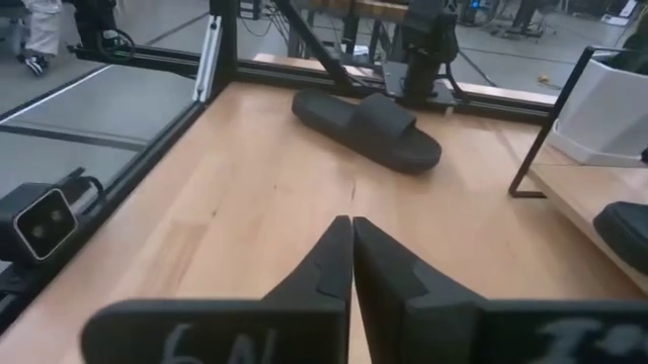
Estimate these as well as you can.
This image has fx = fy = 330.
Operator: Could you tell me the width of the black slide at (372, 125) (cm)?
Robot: Around 8.7 cm.
